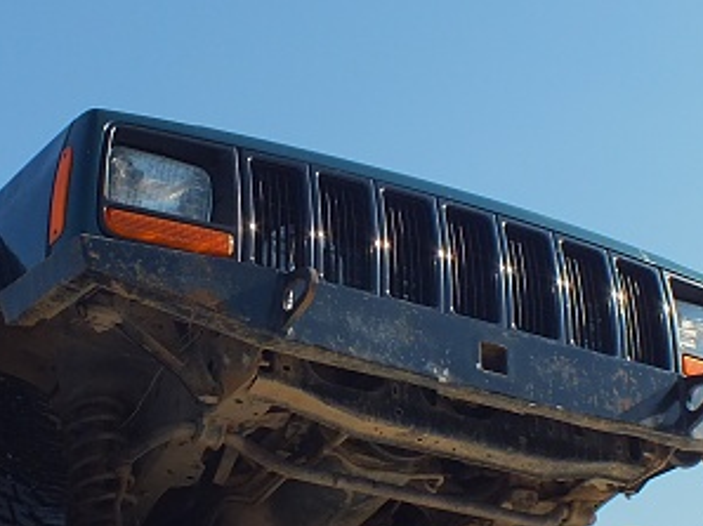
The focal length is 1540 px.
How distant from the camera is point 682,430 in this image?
3.84 meters

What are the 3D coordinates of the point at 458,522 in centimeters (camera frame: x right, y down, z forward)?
(29, 71, 425)

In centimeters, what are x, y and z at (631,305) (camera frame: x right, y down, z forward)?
(72, 11, 403)

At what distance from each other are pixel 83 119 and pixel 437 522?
1.56 m

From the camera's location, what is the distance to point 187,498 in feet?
13.7

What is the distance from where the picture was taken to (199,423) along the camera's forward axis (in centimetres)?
361

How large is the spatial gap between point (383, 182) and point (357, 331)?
1.58ft

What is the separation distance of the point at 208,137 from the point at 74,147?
323 mm

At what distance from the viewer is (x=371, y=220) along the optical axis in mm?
3635

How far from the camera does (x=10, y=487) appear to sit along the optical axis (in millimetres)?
3319

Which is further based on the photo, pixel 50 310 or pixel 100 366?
pixel 100 366

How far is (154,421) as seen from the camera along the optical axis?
151 inches

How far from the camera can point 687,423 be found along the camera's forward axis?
384 centimetres

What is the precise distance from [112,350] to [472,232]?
999 millimetres

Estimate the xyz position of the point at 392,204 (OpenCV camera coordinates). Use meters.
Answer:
(0.10, -0.14, 3.72)

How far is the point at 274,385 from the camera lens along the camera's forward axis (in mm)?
3472

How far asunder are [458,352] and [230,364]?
1.73ft

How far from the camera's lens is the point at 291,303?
10.8ft

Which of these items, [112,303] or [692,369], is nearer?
[112,303]

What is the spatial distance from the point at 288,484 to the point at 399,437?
571 millimetres
